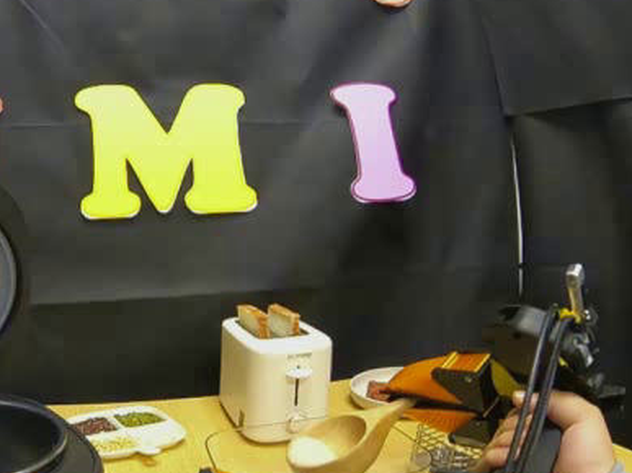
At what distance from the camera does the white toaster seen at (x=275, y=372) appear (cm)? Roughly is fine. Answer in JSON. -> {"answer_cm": 61}
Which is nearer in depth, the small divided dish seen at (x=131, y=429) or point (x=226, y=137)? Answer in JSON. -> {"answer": "small divided dish seen at (x=131, y=429)"}
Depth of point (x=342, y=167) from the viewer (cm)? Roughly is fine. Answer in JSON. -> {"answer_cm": 104}
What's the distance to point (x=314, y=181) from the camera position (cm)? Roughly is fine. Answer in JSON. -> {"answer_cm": 101}
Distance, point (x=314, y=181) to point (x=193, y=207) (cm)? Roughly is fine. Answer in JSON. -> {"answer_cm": 24}
